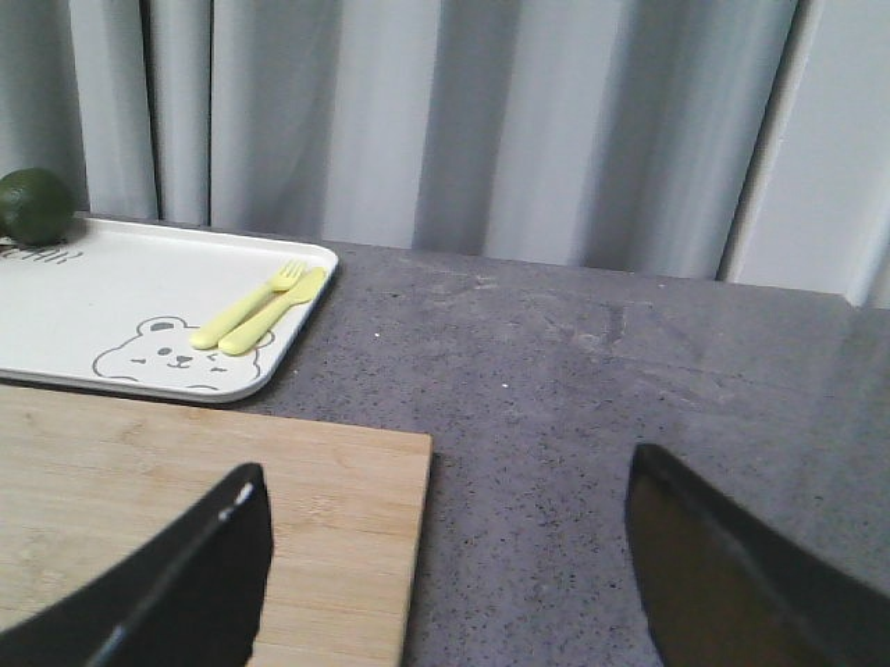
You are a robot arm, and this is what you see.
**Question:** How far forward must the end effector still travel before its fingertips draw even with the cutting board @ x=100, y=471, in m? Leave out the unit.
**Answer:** 0.217

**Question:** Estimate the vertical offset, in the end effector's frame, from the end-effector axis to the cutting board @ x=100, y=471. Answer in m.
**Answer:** 0.135 down

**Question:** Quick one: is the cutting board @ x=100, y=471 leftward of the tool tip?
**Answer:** yes

